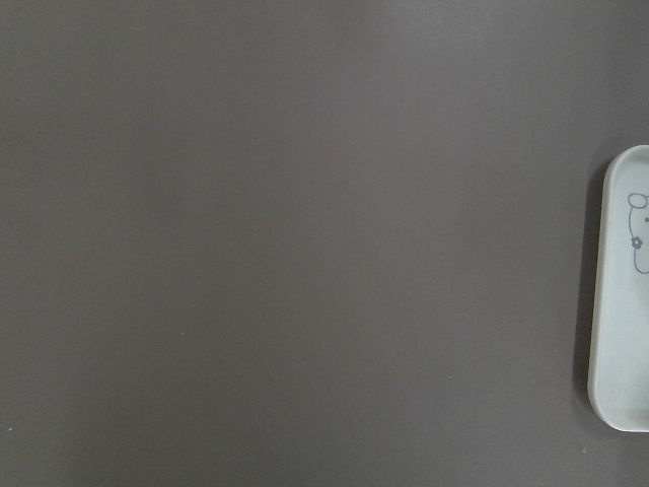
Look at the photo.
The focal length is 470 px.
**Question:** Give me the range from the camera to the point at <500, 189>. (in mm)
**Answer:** Close to 352 millimetres.

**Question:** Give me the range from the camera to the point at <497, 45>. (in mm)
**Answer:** Close to 353 millimetres.

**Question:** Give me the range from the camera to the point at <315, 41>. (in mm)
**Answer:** Close to 326 millimetres.

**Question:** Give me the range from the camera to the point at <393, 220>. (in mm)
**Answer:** Close to 336 millimetres.

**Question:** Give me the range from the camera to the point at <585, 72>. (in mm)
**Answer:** Close to 367 millimetres.

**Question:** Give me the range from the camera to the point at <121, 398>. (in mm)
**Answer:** Close to 300 millimetres.

